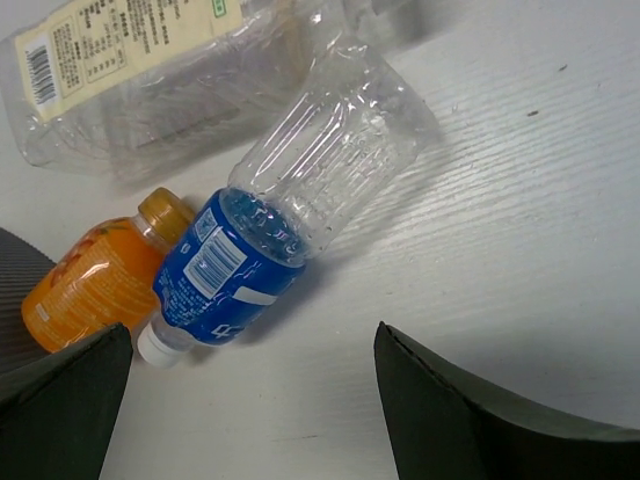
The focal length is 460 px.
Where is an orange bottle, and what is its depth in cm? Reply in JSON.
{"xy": [97, 289], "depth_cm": 26.7}
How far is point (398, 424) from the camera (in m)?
0.13
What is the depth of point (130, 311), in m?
0.28
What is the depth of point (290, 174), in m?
0.23
